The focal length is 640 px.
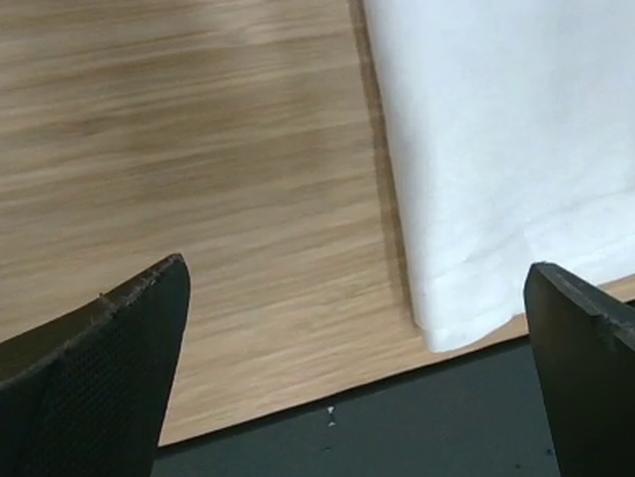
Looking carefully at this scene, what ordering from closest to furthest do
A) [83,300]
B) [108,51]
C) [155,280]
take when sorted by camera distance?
1. [155,280]
2. [108,51]
3. [83,300]

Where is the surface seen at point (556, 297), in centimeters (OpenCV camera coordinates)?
(4.8, 1.2, 12.6)

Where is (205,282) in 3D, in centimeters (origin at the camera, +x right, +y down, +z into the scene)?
(-3.5, 1.4, 20.7)

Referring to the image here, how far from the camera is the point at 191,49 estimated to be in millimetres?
177

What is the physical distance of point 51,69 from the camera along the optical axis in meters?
0.171

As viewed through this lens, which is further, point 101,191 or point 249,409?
point 249,409

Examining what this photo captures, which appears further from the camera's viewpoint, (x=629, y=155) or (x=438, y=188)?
(x=629, y=155)

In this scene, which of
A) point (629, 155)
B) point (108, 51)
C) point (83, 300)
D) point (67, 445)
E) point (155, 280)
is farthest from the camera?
point (629, 155)

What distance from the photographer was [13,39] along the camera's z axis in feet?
0.545

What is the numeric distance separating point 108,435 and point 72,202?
9.4 cm

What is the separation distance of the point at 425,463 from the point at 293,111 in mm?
155

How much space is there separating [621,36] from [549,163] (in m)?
0.050

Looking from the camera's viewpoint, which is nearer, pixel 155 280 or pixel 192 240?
pixel 155 280

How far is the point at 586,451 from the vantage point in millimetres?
110

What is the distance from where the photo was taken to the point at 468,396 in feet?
0.832

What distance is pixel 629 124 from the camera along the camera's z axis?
0.734 ft

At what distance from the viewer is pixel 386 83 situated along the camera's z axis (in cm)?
19.3

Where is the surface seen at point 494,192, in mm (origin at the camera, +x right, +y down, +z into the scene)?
(62, -16, 218)

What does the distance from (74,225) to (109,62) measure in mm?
48

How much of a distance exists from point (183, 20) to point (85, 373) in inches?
4.25

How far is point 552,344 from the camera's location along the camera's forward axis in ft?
0.423

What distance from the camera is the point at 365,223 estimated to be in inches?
8.38

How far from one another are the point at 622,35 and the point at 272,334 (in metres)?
0.158
